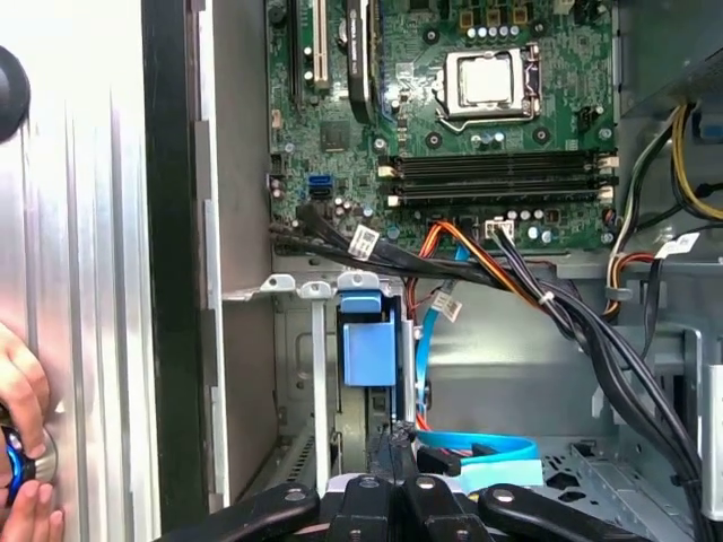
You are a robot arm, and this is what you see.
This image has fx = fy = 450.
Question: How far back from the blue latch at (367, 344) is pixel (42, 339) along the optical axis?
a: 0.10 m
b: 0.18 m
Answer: b

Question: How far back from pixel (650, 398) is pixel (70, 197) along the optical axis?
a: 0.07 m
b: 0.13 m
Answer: b

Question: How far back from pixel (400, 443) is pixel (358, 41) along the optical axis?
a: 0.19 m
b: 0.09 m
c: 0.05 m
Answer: b

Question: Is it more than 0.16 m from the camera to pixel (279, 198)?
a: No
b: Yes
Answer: b

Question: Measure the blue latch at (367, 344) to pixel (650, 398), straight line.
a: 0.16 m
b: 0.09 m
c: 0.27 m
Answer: a

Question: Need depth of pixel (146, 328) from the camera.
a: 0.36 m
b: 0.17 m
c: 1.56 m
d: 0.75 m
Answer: a

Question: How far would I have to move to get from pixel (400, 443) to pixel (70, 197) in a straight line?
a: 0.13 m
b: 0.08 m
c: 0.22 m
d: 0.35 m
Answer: d

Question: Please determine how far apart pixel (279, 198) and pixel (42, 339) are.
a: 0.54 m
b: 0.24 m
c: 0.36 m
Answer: b

